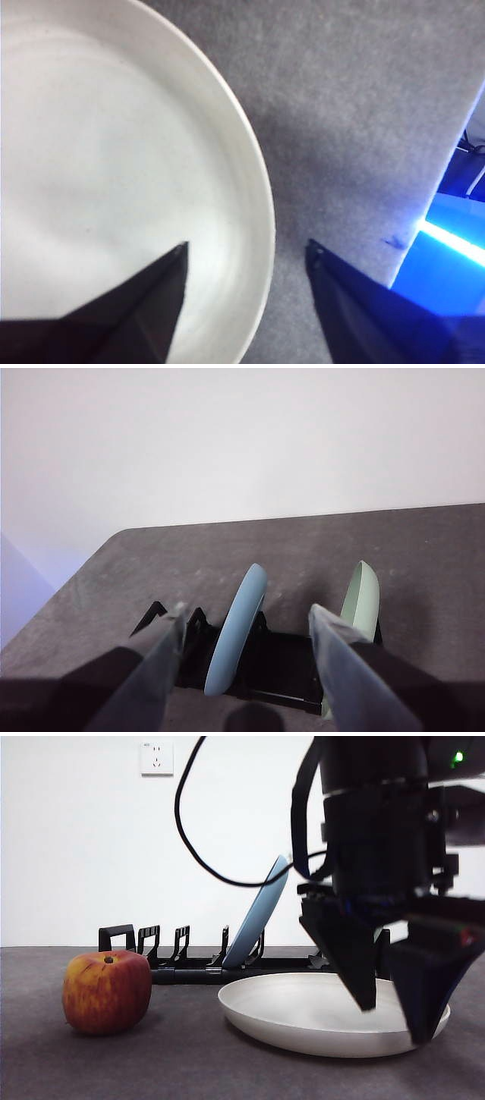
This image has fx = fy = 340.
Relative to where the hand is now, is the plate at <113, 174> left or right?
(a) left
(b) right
a
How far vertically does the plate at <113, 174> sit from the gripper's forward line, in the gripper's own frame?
up: 0.7 in
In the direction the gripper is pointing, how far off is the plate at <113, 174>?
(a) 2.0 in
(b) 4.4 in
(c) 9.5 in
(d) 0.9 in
a
